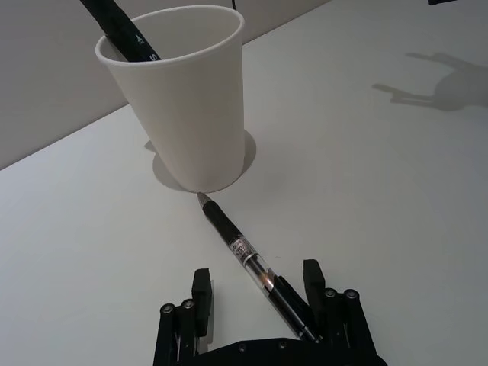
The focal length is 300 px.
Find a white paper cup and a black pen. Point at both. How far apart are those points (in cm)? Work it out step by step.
White paper cup: at (184, 95), depth ≈ 15.7 cm
Black pen: at (119, 28), depth ≈ 17.3 cm
Gap in the image plane ≈ 6.0 cm
Depth gap = 17.3 − 15.7 = 1.6 cm
Total distance = √(gap in the image plane² + depth gap²) = √(6.0² + 1.6²) = 6.2 cm
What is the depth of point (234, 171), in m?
0.224
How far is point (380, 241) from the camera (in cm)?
18.4
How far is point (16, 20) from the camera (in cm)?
24.1
